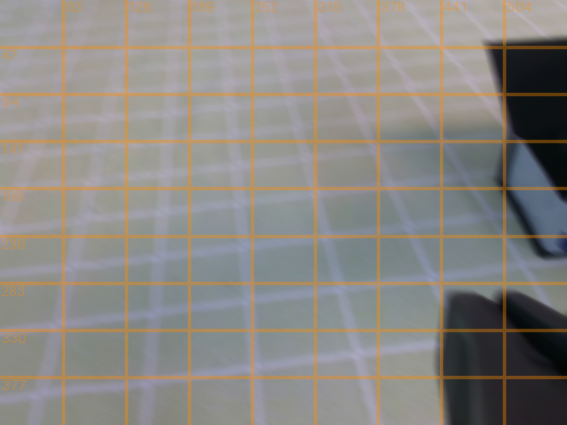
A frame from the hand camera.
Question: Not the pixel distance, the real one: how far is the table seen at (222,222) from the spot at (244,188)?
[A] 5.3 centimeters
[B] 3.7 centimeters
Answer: B

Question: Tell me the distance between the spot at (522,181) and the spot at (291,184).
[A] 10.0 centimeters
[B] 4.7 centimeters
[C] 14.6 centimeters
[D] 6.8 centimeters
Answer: C

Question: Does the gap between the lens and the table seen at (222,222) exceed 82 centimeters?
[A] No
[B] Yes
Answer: A

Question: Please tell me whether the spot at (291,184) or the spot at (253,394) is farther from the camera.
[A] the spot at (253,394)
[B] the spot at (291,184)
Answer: B

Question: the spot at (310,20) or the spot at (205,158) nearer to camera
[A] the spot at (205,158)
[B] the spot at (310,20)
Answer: A

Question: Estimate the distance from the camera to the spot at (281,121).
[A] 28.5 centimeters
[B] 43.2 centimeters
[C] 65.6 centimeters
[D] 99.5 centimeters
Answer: B

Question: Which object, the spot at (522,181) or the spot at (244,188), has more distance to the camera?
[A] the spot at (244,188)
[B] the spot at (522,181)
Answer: A

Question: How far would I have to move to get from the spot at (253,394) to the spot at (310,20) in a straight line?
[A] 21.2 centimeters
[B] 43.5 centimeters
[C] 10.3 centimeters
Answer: B

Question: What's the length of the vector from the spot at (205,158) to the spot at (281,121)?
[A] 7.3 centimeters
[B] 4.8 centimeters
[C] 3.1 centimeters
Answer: A

